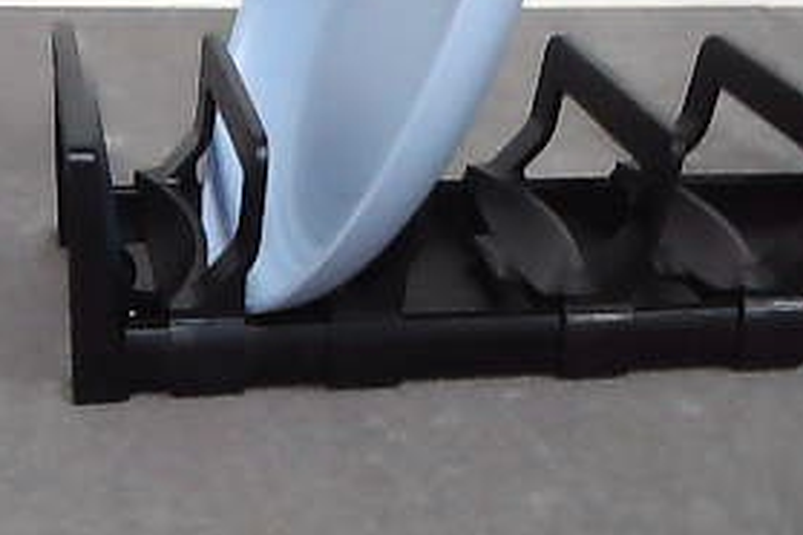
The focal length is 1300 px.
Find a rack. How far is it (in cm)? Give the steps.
Location: (651, 263)
Opposite edges: (602, 66), (617, 371)
Span in pixels = sqrt((617 - 602)^2 + (371 - 66)^2) = 305 px
Physical span: about 10.3 cm
Depth = focal length * physical span / span in pixels = 1300 * 10.3 / 305 = 43.9 cm
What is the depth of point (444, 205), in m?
0.487
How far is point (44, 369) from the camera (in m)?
0.396
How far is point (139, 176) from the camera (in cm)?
46.2
